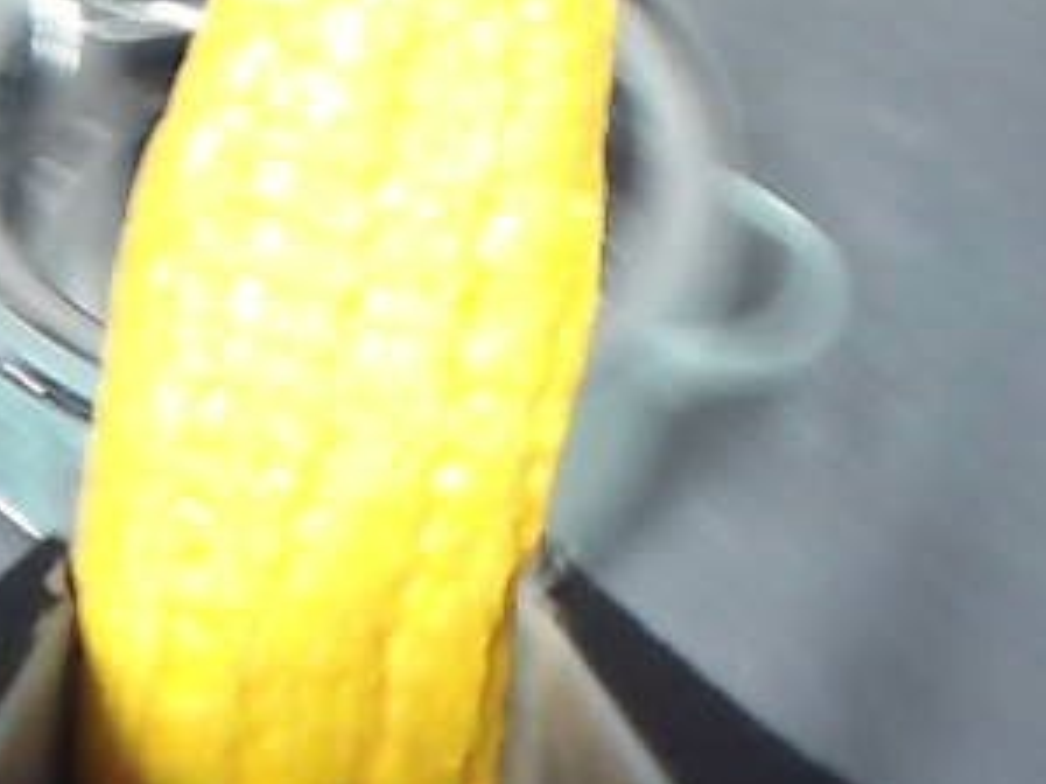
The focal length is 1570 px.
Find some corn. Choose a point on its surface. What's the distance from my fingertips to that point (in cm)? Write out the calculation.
Where the fingertips would meet: pixel (306, 572), depth ≈ 13.4 cm
Corn: pixel (355, 292), depth ≈ 10.8 cm
Ahead = object depth - fingertip depth = 10.8 - 13.4 = -2.6 cm
Right of the fingertips ≈ 0.3 cm
Down from the fingertips ≈ -2.4 cm
Straight-line distance = √(ahead² + right² + down²) = √((-2.6)² + 0.3² + (-2.4)²) = 3.6 cm
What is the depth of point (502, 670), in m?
0.119
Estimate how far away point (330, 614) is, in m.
0.108
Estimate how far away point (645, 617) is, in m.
0.509
